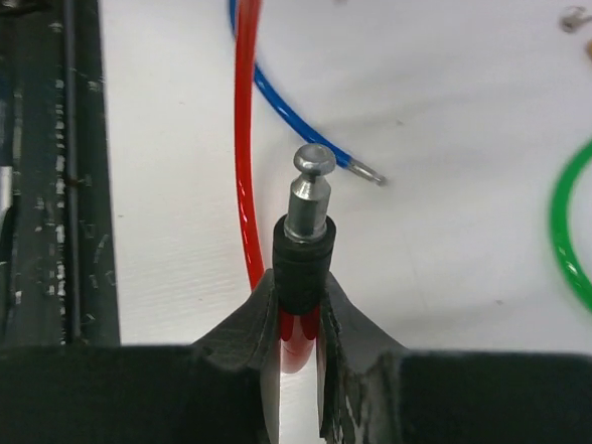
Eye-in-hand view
The spot at [340, 345] is how far from the camera?
A: 78 mm
B: 169 mm
C: 17 mm
D: 36 mm
A
i need the depth for the spot at [25, 152]
A: 376 mm
B: 788 mm
A
The spot at [340, 345] is how far from the spot at [115, 6]?
A: 230 mm
B: 485 mm
C: 109 mm
B
If you stretched a string from the spot at [379, 42] straight to the spot at [230, 90], how long would it be?
A: 17 mm
B: 153 mm
C: 74 mm
D: 36 mm
B
What's the depth to the spot at [25, 142]?
A: 379 mm
B: 232 mm
C: 142 mm
A
I want to know how far the spot at [250, 281] is from the spot at [25, 152].
A: 255 mm
B: 136 mm
A
Camera distance of the spot at [379, 42]?
A: 192 mm
B: 95 mm
C: 386 mm
C
Looking at this photo, is the spot at [230, 90] farther from the camera than the spot at [250, 281]?
A: No
B: Yes
B
